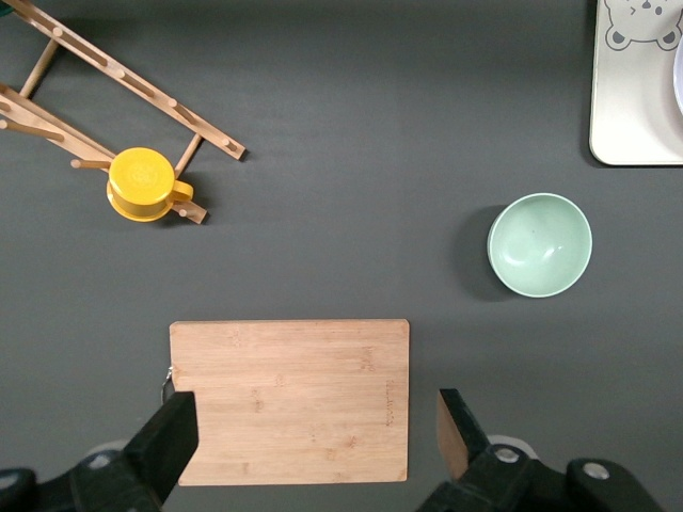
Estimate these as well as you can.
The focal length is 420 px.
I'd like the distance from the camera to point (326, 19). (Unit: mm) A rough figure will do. 551 millimetres.
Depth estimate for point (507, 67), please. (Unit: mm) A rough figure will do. 564 millimetres.
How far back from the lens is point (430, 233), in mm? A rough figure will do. 582 millimetres.
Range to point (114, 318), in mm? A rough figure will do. 579 millimetres.
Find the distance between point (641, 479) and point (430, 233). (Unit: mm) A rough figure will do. 501 millimetres.
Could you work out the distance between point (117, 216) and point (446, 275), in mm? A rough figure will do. 465 millimetres.
